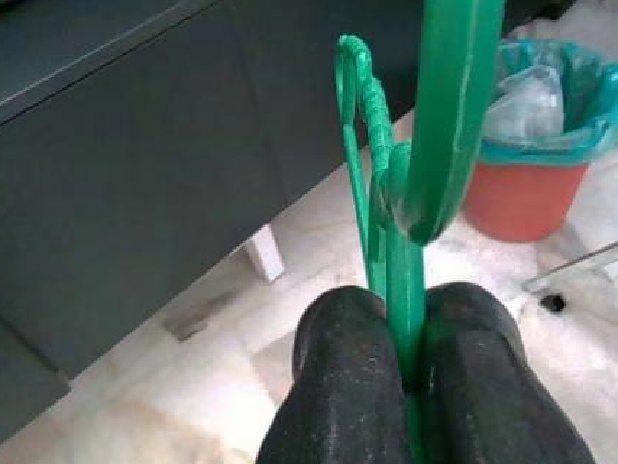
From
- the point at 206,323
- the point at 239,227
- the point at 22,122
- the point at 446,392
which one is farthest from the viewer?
the point at 206,323

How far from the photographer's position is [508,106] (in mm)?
930

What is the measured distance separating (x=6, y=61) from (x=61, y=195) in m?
0.136

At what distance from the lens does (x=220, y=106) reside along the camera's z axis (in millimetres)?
698

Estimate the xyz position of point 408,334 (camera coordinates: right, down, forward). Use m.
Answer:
(0.014, 0.014, 0.081)

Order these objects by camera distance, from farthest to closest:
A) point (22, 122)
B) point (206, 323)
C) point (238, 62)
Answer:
point (206, 323) → point (238, 62) → point (22, 122)

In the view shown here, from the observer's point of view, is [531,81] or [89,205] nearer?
[89,205]

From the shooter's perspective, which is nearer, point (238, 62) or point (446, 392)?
point (446, 392)

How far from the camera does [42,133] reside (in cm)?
58.3

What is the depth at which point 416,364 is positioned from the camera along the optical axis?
0.081 metres

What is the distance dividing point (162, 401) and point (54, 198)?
17.59 inches

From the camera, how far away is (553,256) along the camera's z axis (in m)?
0.992

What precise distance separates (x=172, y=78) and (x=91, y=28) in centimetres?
8.9

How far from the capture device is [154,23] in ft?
2.006

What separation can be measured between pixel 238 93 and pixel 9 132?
24.9 centimetres

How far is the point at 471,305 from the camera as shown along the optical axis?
0.272 feet

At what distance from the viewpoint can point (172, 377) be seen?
0.971 m

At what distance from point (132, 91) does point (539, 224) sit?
0.675 m

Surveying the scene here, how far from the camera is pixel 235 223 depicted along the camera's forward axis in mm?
811

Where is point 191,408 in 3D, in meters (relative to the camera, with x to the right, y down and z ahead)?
(-0.185, 0.281, 0.929)

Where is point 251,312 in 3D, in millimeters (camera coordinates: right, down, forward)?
(-99, 142, 1029)

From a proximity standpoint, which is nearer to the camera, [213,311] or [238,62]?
[238,62]

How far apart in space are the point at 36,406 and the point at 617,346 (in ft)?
2.725
